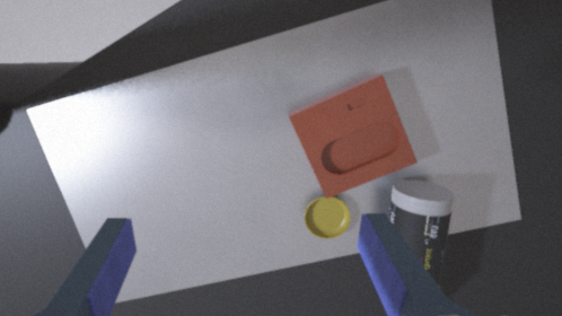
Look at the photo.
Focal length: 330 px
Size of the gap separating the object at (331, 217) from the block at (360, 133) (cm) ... 0.5 centimetres
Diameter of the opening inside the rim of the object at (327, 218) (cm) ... 4.8 centimetres
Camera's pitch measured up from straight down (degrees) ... 17 deg
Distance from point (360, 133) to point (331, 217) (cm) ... 10.3 centimetres
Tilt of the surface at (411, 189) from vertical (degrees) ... 0 deg
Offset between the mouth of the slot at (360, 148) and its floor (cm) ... 0.9 centimetres
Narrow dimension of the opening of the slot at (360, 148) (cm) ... 3.7 centimetres
